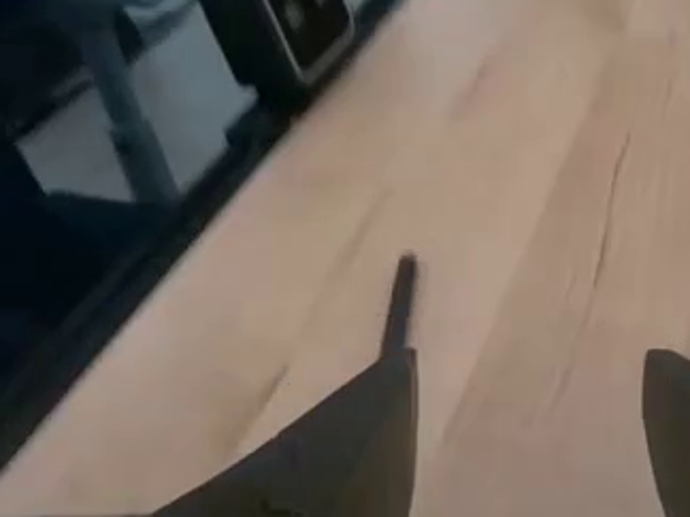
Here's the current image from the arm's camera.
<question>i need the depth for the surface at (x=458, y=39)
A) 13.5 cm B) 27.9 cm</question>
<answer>B) 27.9 cm</answer>
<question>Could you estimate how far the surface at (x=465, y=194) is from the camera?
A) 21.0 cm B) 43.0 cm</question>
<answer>A) 21.0 cm</answer>
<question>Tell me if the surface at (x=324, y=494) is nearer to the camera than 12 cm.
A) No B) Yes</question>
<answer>B) Yes</answer>
